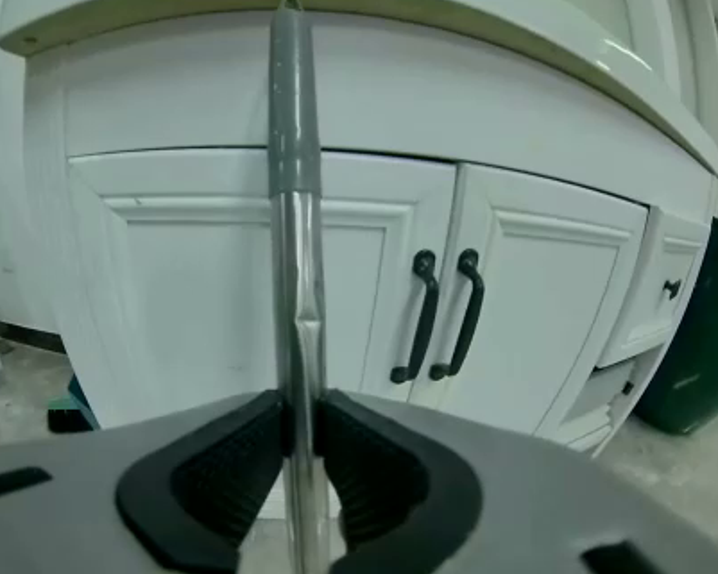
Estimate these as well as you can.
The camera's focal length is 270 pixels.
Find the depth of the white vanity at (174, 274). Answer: 0.171 metres
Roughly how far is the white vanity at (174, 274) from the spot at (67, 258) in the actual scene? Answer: 0.098 metres
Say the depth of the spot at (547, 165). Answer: 0.201 metres
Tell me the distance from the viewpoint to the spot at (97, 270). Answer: 0.150 metres
